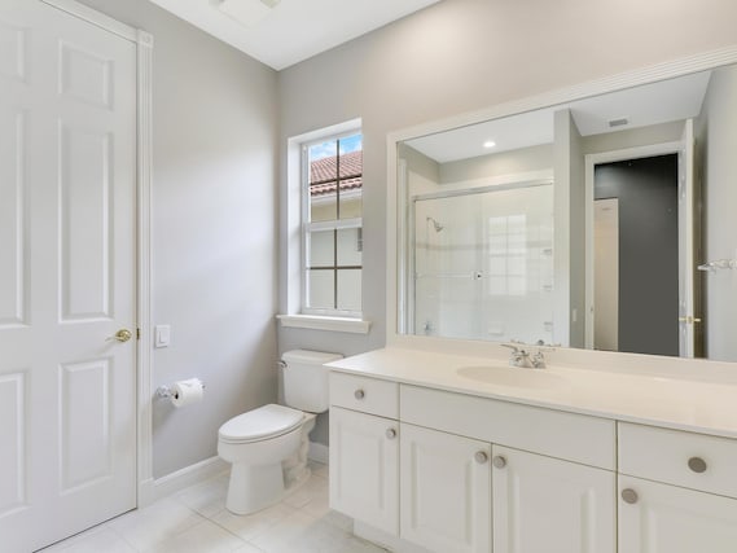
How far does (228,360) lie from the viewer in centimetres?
245

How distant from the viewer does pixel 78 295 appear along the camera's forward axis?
183 centimetres

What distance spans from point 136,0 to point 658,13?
96.4 inches

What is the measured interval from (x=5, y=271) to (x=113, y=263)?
39 centimetres

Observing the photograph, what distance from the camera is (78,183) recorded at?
183cm

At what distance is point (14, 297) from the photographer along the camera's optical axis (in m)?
1.65

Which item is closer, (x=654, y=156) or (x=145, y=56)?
(x=654, y=156)

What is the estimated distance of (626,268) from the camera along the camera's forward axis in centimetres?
152

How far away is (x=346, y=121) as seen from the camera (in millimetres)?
2390

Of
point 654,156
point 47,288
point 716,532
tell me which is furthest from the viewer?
point 47,288

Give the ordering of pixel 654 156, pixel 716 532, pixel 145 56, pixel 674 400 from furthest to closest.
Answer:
1. pixel 145 56
2. pixel 654 156
3. pixel 674 400
4. pixel 716 532

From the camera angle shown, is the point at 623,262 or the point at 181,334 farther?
the point at 181,334

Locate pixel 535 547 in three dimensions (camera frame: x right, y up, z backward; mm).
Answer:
(554, -894, -1221)

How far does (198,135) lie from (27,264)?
1.09 m

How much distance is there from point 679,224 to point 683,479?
94cm

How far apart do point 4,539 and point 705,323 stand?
2907 mm

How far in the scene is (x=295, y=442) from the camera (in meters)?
2.09

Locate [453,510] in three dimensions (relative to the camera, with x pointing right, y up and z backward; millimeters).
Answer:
(322, -874, -1393)

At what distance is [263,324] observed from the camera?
268 cm

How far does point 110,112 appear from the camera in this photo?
1.92 metres

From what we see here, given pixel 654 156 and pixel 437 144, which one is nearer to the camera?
pixel 654 156

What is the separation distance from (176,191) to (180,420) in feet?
4.29

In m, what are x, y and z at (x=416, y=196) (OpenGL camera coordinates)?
(0.28, 0.45, -2.13)
